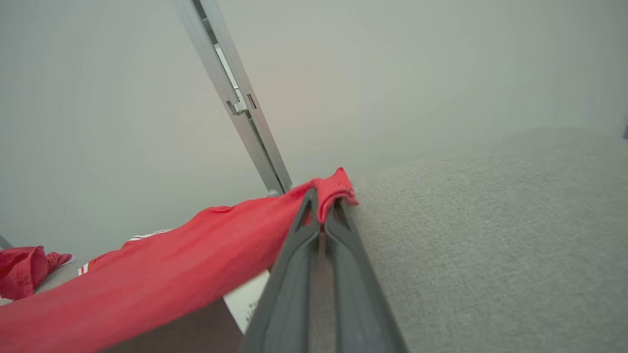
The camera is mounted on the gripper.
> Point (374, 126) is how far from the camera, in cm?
60.4
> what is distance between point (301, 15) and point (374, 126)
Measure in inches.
11.6
